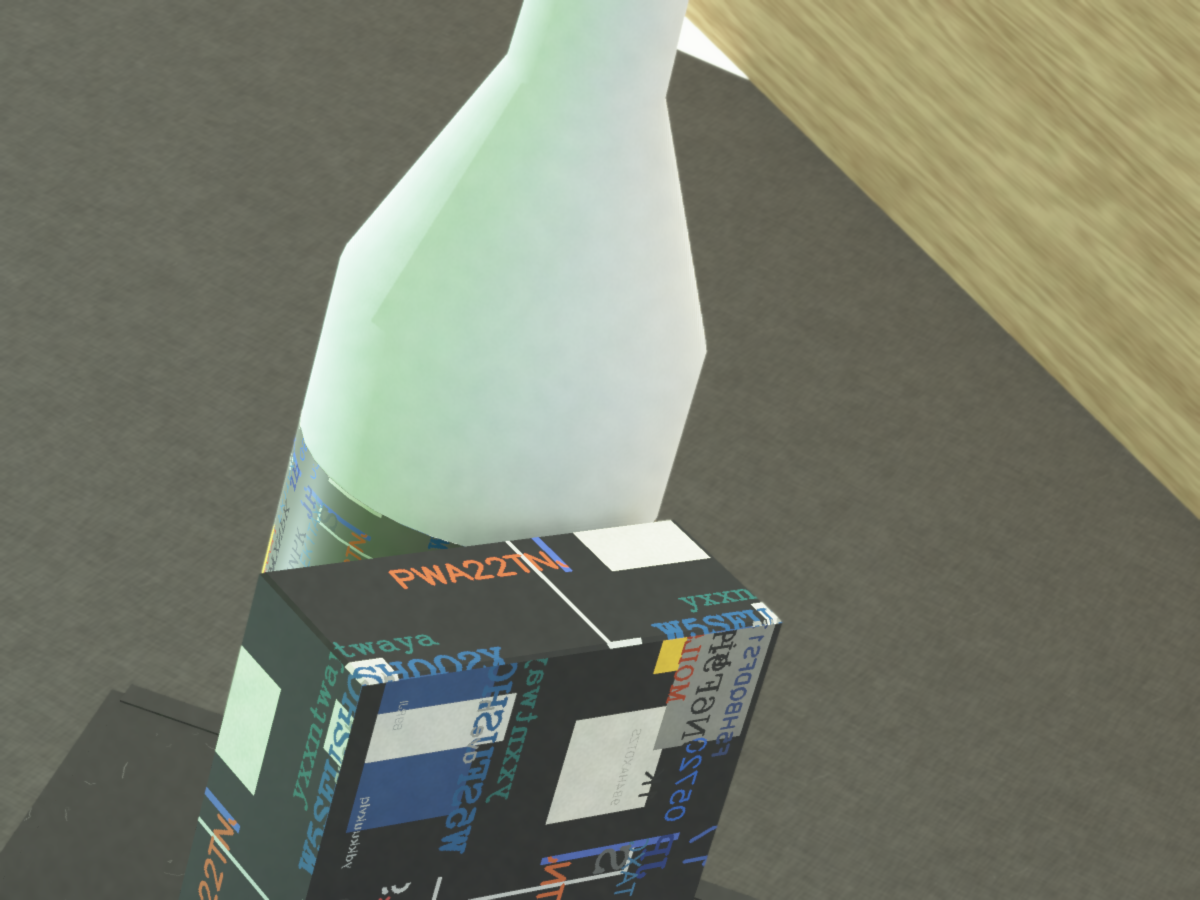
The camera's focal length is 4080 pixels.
(1) Depth check: is the surface at 730,255 in front of the surface at 497,232 from the camera's point of view?
Solution: No.
(2) The surface at 499,542 is how far from the camera? In meters, please. A rough figure will do.
Solution: 0.8
(3) What's the extra depth of the surface at 739,784 beyond the surface at 409,186? In meters, please. A rough figure will do.
Solution: 3.2
(4) What is the true 3D distance from the surface at 409,186 to the surface at 89,272? In meters, please. A rough figure will do.
Solution: 3.8
(5) Along the viewing direction, how far away is the surface at 89,272? In meters, please. A rough figure will do.
Solution: 4.6
(6) Camera distance of the surface at 732,206? In meters, please. A rough figure will do.
Solution: 5.2
(7) Give the 3D distance separating the surface at 497,232 and the surface at 739,784. In meters, please. A rough figure will do.
Solution: 3.2
